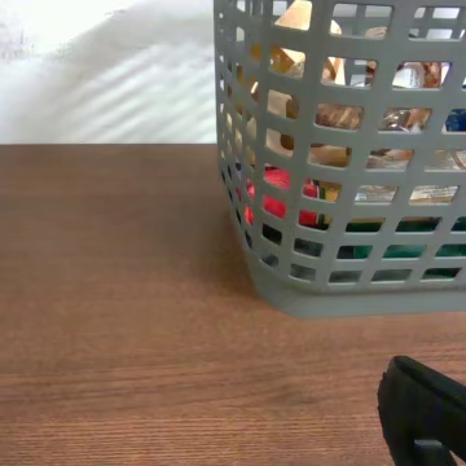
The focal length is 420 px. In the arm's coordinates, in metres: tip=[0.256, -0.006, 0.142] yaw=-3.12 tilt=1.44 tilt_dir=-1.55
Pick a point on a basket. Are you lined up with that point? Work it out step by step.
Basket: at (404, 105)
Spot straight below the gripper: below the picture
Offset right in the picture: about 0.112 m
Offset up in the picture: about 0.148 m
Picture right, in the arm's axes = (cos(yaw), sin(yaw)) = (cos(-3.12), sin(-3.12)) = (-1.000, -0.022)
Picture up, in the arm's axes = (-sin(yaw), cos(yaw)) = (0.022, -1.000)
Move = offset right * picture right + offset up * picture up = 0.112 * (-1.000, -0.022) + 0.148 * (0.022, -1.000) = (-0.109, -0.150) m
Target = tip + move = (0.256, -0.006) + (-0.109, -0.150) = (0.147, -0.156) m
Distance to move = sqrt((-0.109)^2 + (-0.150)^2) = 0.185 m
Lined up (within 0.02 m)? 0.185 >= 0.02, so no
